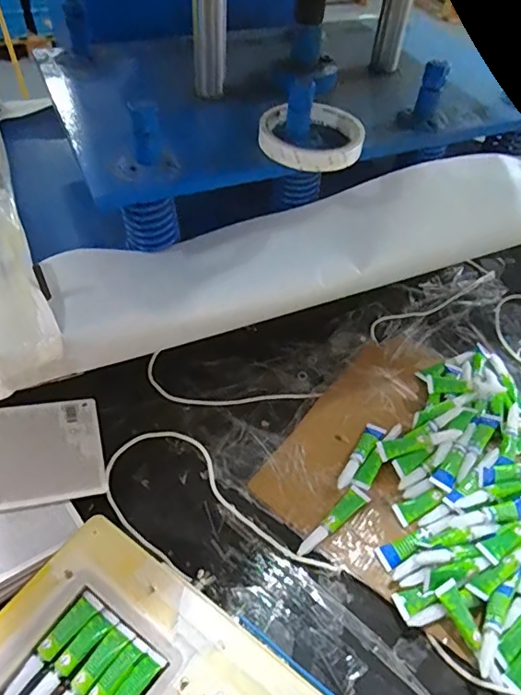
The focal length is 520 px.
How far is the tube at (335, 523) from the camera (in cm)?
46.9
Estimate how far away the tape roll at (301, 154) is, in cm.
44.9
